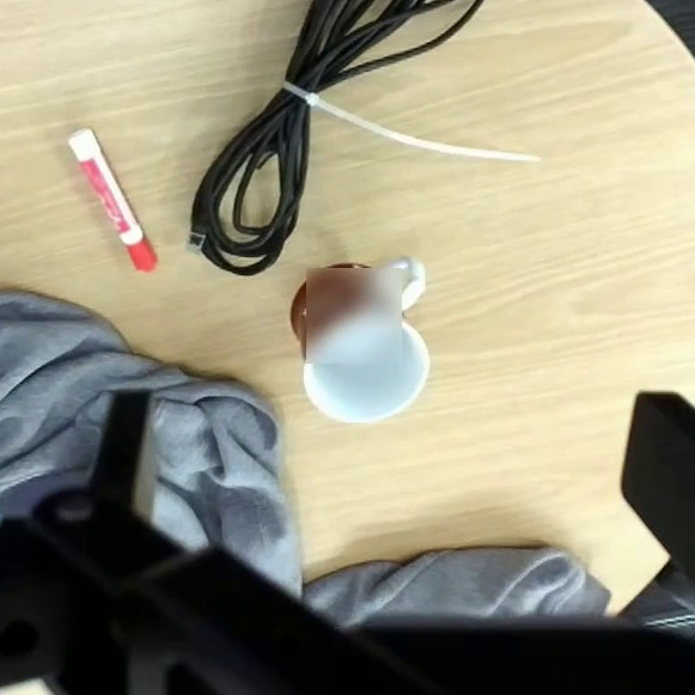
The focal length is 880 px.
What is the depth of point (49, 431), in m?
0.698
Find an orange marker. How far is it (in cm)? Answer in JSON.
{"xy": [110, 196], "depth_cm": 65.8}
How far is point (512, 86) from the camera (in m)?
0.652
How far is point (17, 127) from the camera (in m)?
0.641
